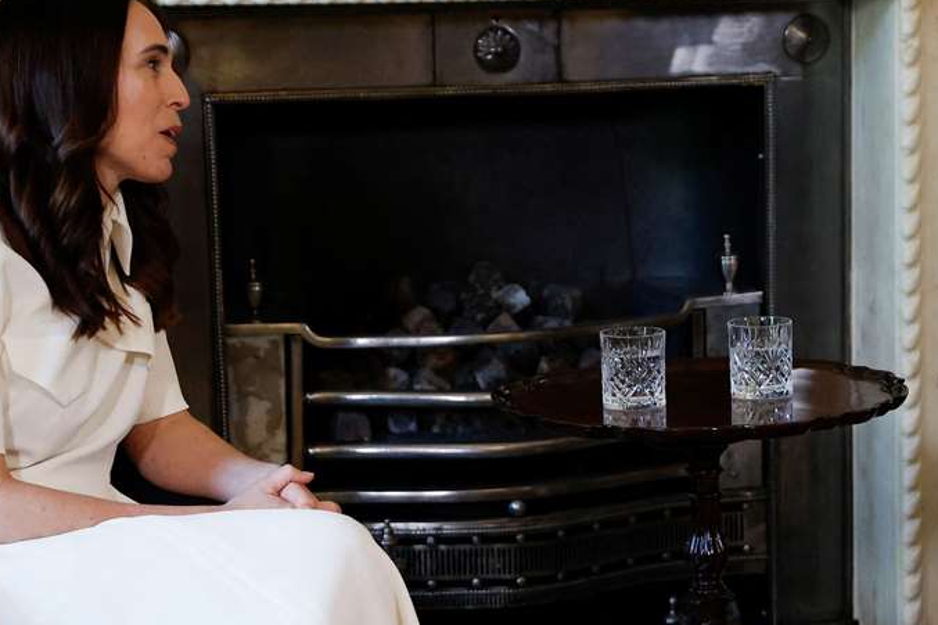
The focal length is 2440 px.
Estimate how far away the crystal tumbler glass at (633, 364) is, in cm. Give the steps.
Edge pixels: (633, 325), (633, 412)
Physical size ≈ 10.1 cm
Size in the image = 412 − 325 = 87 px
Distance = focal length × physical size / size in the image = 2440 × 10.1 / 87 = 283.3 cm
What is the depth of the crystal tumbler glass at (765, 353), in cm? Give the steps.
Edge pixels: (760, 315), (760, 402)
Physical size ≈ 10.2 cm
Size in the image = 402 − 315 = 87 px
Distance = focal length × physical size / size in the image = 2440 × 10.2 / 87 = 286.1 cm
